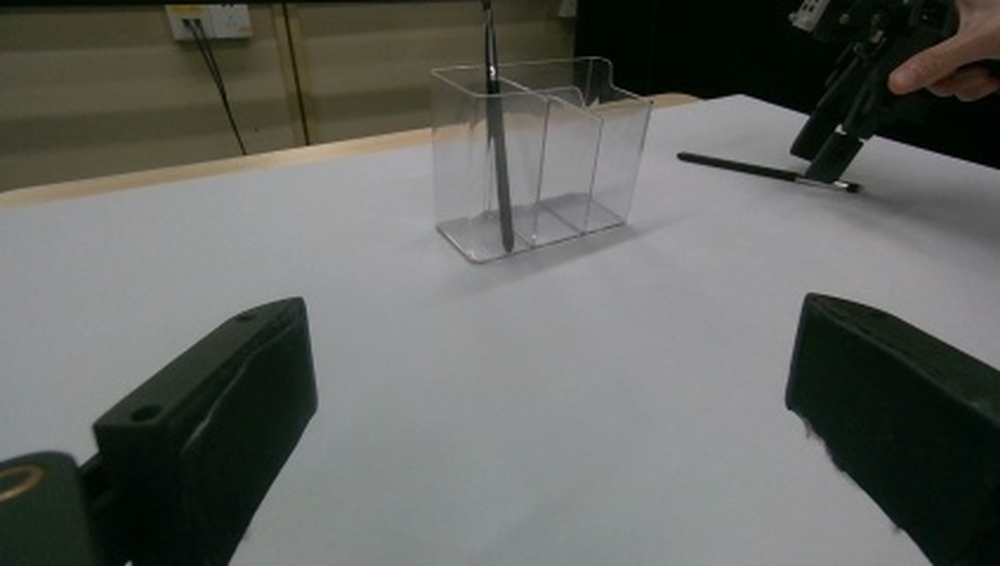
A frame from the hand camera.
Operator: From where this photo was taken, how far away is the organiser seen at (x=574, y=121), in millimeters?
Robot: I'd estimate 288 mm.
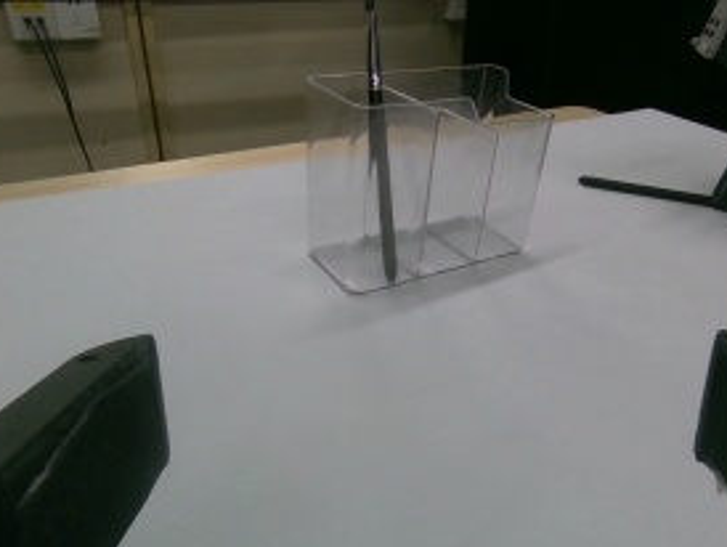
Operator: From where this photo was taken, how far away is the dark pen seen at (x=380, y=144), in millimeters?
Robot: I'd estimate 266 mm.
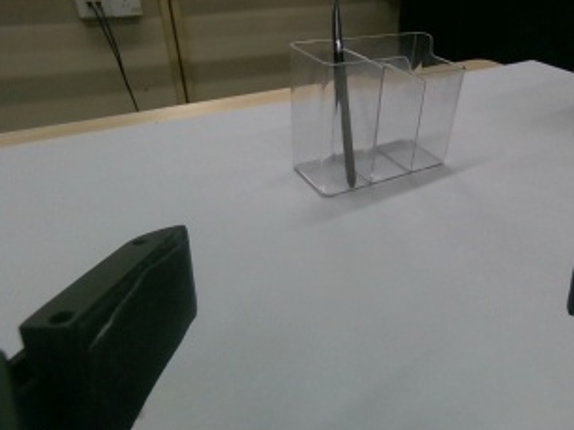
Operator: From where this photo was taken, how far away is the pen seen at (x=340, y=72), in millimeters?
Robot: I'd estimate 258 mm.
